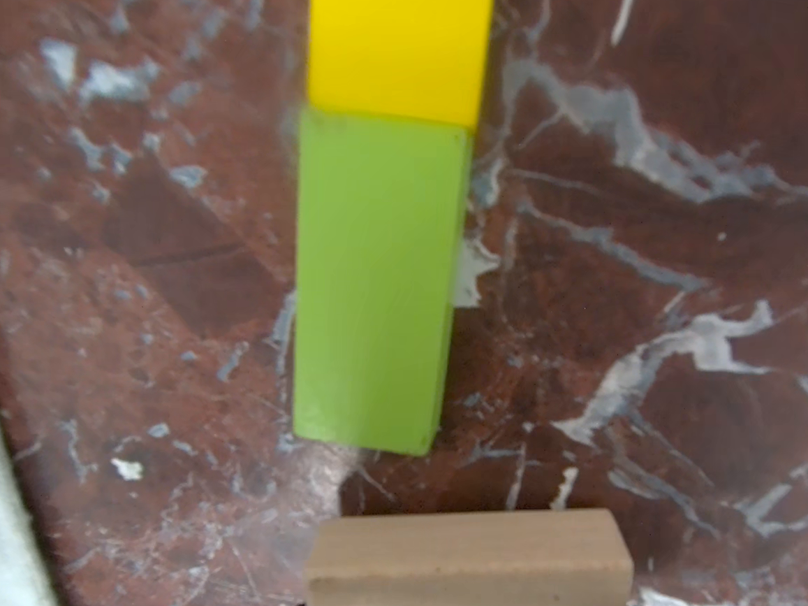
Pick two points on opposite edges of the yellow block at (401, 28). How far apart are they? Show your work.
True size ≈ 2.4 cm
Edge pixels: (310, 25), (488, 31)
Size in the image = √((488 - 310)² + (31 - 25)²) = 178 px
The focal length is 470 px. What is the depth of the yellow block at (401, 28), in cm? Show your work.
Depth = focal length × true size / size in the image = 470 × 2.4 / 178 = 6.3 cm
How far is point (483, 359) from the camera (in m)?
0.090
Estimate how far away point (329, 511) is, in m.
0.102
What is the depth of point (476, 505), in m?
0.100
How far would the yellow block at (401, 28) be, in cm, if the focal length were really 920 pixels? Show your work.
Depth = focal length × true size / size in the image = 920 × 2.4 / 178 = 12.4 cm
